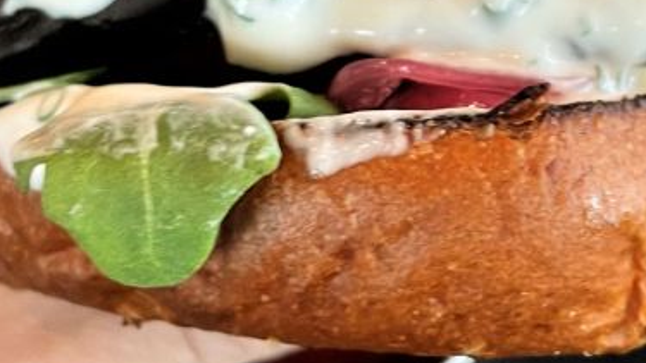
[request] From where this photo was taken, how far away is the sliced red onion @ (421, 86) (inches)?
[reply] 8.2 inches
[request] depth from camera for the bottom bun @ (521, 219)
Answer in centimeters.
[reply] 19.5 centimeters
